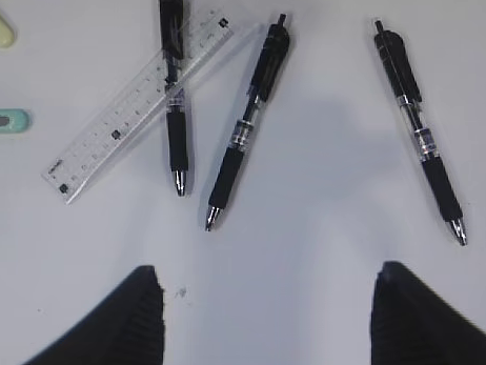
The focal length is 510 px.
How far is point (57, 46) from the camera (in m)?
0.355
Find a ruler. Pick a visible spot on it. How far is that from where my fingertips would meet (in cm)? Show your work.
Where the fingertips would meet: at (263, 278), depth ≈ 12.1 cm
Ruler: at (138, 103), depth ≈ 33.6 cm
Forward = object depth − fingertip depth = 33.6 − 12.1 = 21.5 cm
Right of the fingertips ≈ -8.3 cm
Down from the fingertips ≈ -6.9 cm
Straight-line distance = √(forward² + right² + down²) = √(21.5² + (-8.3)² + (-6.9)²) = 24.1 cm
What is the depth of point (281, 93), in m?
0.334
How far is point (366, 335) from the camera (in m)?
0.310
